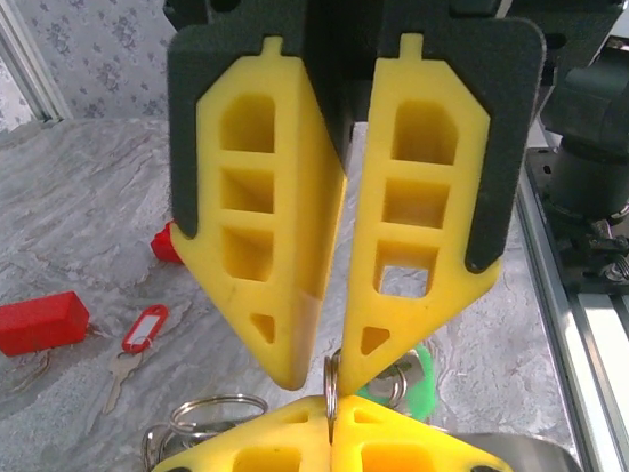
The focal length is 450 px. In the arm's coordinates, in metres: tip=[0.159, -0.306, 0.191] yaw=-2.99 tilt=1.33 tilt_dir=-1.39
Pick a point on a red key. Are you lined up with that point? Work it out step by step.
Red key: pixel (139, 330)
Where the gripper would land if lowered straight down: (328, 422)
Offset right in the picture ≈ -0.167 m
Offset up in the picture ≈ 0.180 m
Picture right, in the arm's axes = (cos(yaw), sin(yaw)) = (cos(-2.99), sin(-2.99)) = (-0.989, -0.151)
Picture up, in the arm's axes = (-sin(yaw), cos(yaw)) = (0.151, -0.989)
Move = offset right × picture right + offset up × picture up = -0.167 × (-0.989, -0.151) + 0.180 × (0.151, -0.989) = (0.192, -0.153) m
New position = tip + move = (0.159, -0.306) + (0.192, -0.153) = (0.351, -0.459) m
Length of the move = √(0.192² + (-0.153)²) = 0.246 m
Lined up (within 0.02 m)? 0.246 ≥ 0.02, so no
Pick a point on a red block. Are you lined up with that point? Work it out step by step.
Red block: pixel (37, 321)
Where the gripper would land if lowered straight down: (328, 422)
Offset right in the picture ≈ -0.234 m
Offset up in the picture ≈ 0.172 m
Picture right, in the arm's axes = (cos(yaw), sin(yaw)) = (cos(-2.99), sin(-2.99)) = (-0.989, -0.151)
Picture up, in the arm's axes = (-sin(yaw), cos(yaw)) = (0.151, -0.989)
Move = offset right × picture right + offset up × picture up = -0.234 × (-0.989, -0.151) + 0.172 × (0.151, -0.989) = (0.257, -0.135) m
New position = tip + move = (0.159, -0.306) + (0.257, -0.135) = (0.416, -0.441) m
Length of the move = √(0.257² + (-0.135)²) = 0.290 m
Lined up (within 0.02 m)? 0.290 ≥ 0.02, so no
